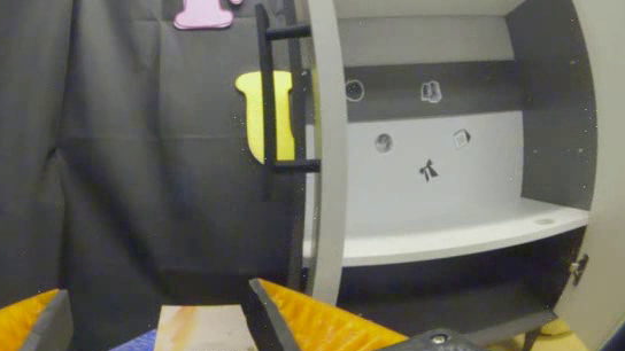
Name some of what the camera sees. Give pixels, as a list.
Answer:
- black bar handle (268, 90)

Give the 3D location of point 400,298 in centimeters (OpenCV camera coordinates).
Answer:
(21.4, 29.6, 74.4)

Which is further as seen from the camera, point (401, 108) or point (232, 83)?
point (232, 83)

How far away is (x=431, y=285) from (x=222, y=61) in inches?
36.18

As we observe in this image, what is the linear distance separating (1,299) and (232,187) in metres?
0.747

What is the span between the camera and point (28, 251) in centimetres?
76.5

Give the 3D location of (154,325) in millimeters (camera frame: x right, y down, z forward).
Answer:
(-453, 590, 1065)

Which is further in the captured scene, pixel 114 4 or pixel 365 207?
pixel 114 4

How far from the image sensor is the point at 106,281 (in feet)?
3.330

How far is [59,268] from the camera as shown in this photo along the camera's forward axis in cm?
91.1

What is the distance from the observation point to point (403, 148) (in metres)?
0.796

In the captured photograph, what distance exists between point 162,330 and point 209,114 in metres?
0.695

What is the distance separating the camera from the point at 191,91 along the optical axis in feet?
3.384

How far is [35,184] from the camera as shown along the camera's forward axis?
0.792 metres

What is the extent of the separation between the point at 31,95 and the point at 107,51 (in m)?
0.311

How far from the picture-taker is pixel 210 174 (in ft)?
3.416

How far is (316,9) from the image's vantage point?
223mm
